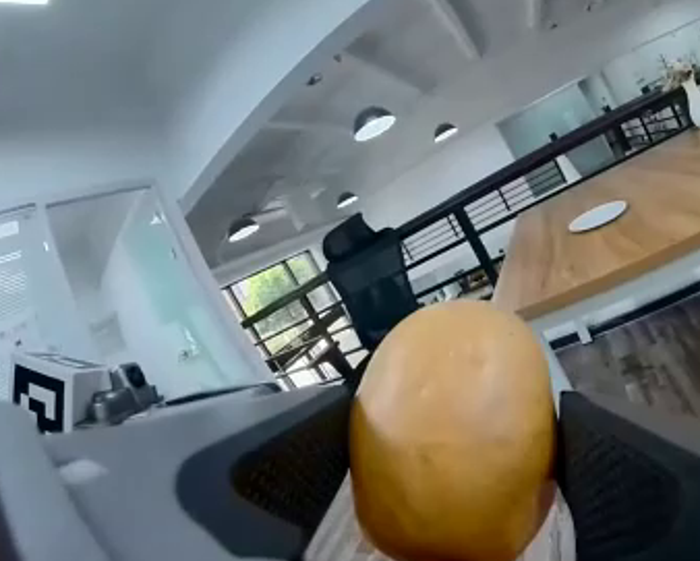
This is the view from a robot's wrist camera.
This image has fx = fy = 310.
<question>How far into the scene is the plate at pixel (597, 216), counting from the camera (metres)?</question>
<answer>Estimated at 0.60 meters.</answer>
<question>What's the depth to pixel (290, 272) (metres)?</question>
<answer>Estimated at 7.17 meters.</answer>
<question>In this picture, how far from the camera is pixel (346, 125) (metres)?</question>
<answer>The depth is 6.12 meters.</answer>
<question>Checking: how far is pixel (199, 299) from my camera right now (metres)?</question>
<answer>Around 2.75 meters.</answer>
